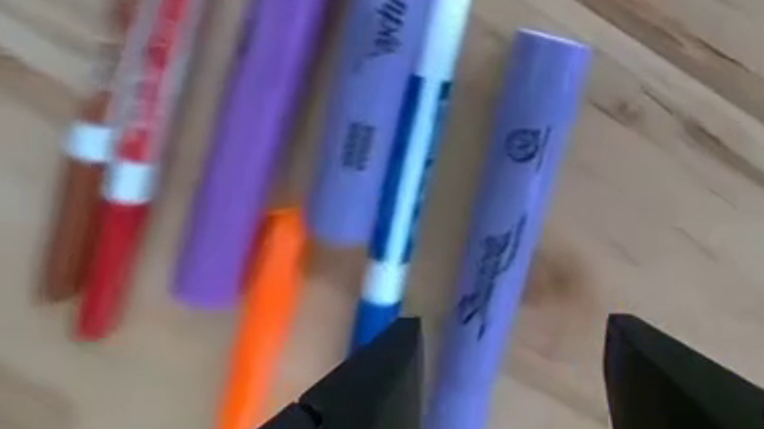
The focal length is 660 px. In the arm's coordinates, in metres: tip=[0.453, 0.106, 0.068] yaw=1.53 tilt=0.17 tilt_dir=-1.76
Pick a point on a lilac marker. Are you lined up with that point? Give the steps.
Lilac marker: at (548, 69)
Going straight down, the gripper lands at: (539, 228)
Error right in the image ≈ 0.000 m
Error up in the image ≈ 0.039 m
Image right, in the arm's axes = (cos(yaw), sin(yaw)) = (cos(1.53), sin(1.53)) = (0.041, 0.999)
Image up, in the arm's axes = (-sin(yaw), cos(yaw)) = (-0.999, 0.041)
Move = error right × image right + error up × image up = 0.000 × (0.041, 0.999) + 0.039 × (-0.999, 0.041) = (-0.039, 0.002) m
Goal = tip + move = (0.453, 0.106) + (-0.039, 0.002) = (0.414, 0.108) m
Length of the move = √((-0.039)² + 0.002²) = 0.039 m
Lined up (within 0.02 m)? 0.039 ≥ 0.02, so no
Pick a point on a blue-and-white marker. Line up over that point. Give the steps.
Blue-and-white marker: at (427, 98)
Going straight down, the gripper lands at: (539, 228)
Error right in the image ≈ -0.028 m
Error up in the image ≈ 0.031 m
Image right, in the arm's axes = (cos(yaw), sin(yaw)) = (cos(1.53), sin(1.53)) = (0.041, 0.999)
Image up, in the arm's axes = (-sin(yaw), cos(yaw)) = (-0.999, 0.041)
Move = error right × image right + error up × image up = -0.028 × (0.041, 0.999) + 0.031 × (-0.999, 0.041) = (-0.032, -0.027) m
Goal = tip + move = (0.453, 0.106) + (-0.032, -0.027) = (0.421, 0.079) m
Length of the move = √((-0.032)² + (-0.027)²) = 0.042 m
Lined up already (within 0.02 m)? 0.042 ≥ 0.02, so no
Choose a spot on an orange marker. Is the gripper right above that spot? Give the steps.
Orange marker: at (281, 239)
Going straight down, the gripper lands at: (539, 228)
Error right in the image ≈ -0.069 m
Error up in the image ≈ -0.008 m
Image right, in the arm's axes = (cos(yaw), sin(yaw)) = (cos(1.53), sin(1.53)) = (0.041, 0.999)
Image up, in the arm's axes = (-sin(yaw), cos(yaw)) = (-0.999, 0.041)
Move = error right × image right + error up × image up = -0.069 × (0.041, 0.999) + (-0.008) × (-0.999, 0.041) = (0.005, -0.069) m
Goal = tip + move = (0.453, 0.106) + (0.005, -0.069) = (0.458, 0.037) m
Length of the move = √(0.005² + (-0.069)²) = 0.069 m
Lined up (within 0.02 m)? 0.069 ≥ 0.02, so no
